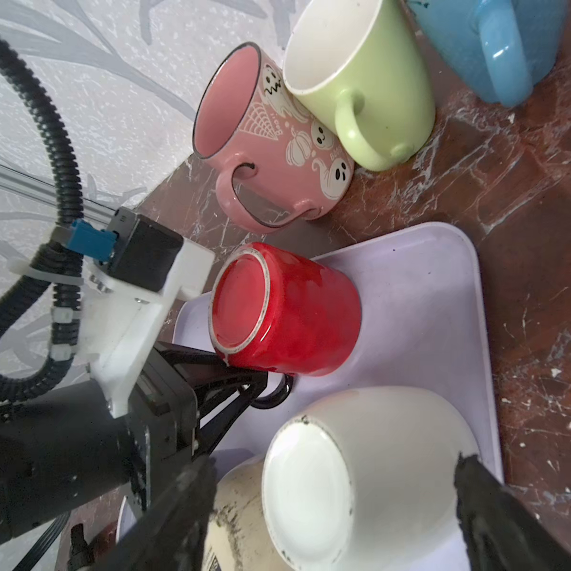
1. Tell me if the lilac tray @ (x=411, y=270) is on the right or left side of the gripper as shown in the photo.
Right
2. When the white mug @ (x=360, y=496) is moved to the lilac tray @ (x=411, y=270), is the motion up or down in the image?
Up
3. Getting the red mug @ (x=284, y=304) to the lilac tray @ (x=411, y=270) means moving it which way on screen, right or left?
Right
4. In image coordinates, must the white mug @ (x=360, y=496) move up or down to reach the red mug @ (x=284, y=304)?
Up
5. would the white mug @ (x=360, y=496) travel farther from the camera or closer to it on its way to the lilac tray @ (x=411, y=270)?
Farther
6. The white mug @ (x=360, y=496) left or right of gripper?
Right
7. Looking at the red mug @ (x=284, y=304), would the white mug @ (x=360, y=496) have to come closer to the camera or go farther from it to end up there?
Farther
